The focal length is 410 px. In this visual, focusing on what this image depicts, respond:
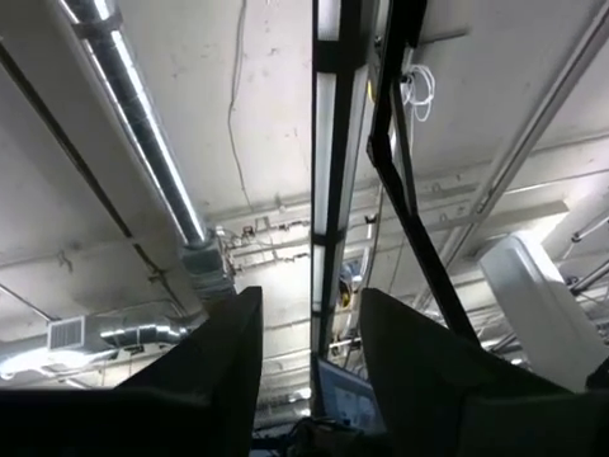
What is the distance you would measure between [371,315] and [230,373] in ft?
0.138

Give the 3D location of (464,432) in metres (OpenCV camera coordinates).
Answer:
(0.023, 0.029, 0.060)

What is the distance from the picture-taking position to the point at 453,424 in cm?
6.3

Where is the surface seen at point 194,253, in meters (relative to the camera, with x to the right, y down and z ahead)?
(-0.578, 0.129, 2.118)

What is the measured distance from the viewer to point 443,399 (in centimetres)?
6.6

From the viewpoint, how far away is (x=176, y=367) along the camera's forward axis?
6.4 centimetres

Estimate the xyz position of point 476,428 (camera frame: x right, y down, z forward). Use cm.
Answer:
(2.3, 2.7, 5.7)

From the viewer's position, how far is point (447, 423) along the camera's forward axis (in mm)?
65

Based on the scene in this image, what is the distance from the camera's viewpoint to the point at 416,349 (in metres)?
0.074

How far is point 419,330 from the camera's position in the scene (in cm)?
8.0

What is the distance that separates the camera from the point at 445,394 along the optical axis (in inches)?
2.54

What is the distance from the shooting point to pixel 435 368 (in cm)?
6.7

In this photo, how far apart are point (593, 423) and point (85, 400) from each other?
4.6 cm

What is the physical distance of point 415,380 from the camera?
7.5 cm
